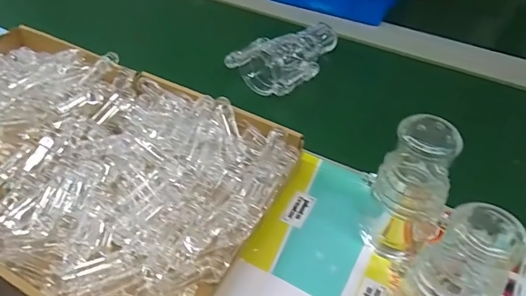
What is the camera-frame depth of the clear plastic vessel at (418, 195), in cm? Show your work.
Opposite edges: (430, 114), (385, 257)
Real size across the line of sight ≈ 15.5 cm
Apparent size = √((430 − 385)² + (257 − 114)²) = 150 px
Focal length ≈ 430 px
Depth = focal length × real size ÷ apparent size = 430 × 15.5 ÷ 150 = 44.4 cm
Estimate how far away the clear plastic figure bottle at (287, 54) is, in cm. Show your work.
Opposite edges: (244, 81), (337, 33)
Real size across the line of sight ≈ 17.4 cm
Apparent size = √((337 − 244)² + (81 − 33)²) = 105 px
Depth = focal length × real size ÷ apparent size = 430 × 17.4 ÷ 105 = 71.3 cm
